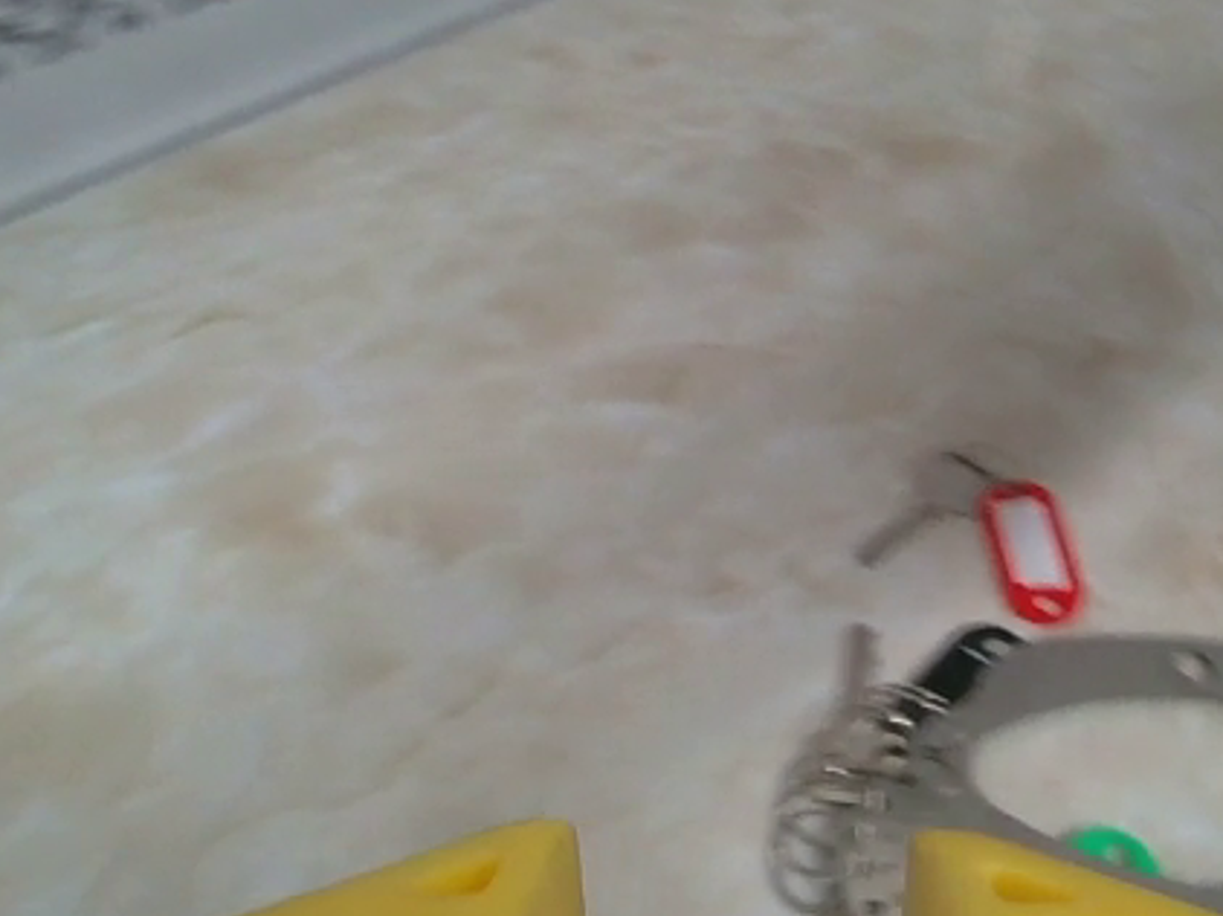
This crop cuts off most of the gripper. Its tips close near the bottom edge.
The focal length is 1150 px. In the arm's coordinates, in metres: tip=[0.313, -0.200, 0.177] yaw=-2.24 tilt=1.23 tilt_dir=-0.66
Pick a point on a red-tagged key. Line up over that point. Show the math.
Red-tagged key: pixel (1027, 549)
Spot straight below the gripper: below the image
Gap right in the image ≈ 0.075 m
Gap up in the image ≈ 0.165 m
Image right, in the arm's axes = (cos(yaw), sin(yaw)) = (cos(-2.24), sin(-2.24)) = (-0.620, -0.784)
Image up, in the arm's axes = (-sin(yaw), cos(yaw)) = (0.784, -0.620)
Move = gap right * image right + gap up * image up = 0.075 * (-0.620, -0.784) + 0.165 * (0.784, -0.620) = (0.083, -0.161) m
Goal = tip + move = (0.313, -0.200) + (0.083, -0.161) = (0.396, -0.361) m
Length of the move = sqrt(0.083^2 + (-0.161)^2) = 0.181 m
Lined up before moving (within 0.02 m)? 0.181 >= 0.02, so no
